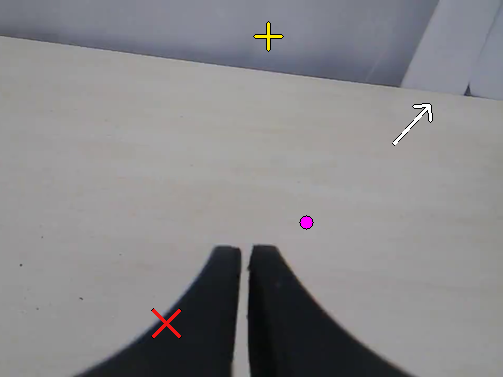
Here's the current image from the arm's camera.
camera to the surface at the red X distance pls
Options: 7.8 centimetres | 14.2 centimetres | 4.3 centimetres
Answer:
7.8 centimetres
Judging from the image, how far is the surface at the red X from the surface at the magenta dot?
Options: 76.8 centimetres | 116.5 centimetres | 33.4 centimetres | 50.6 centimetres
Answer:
33.4 centimetres
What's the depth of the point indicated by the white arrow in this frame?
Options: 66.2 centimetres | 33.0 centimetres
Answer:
66.2 centimetres
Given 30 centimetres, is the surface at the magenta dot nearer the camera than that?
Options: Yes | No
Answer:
No
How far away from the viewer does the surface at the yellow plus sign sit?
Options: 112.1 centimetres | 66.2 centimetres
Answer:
66.2 centimetres
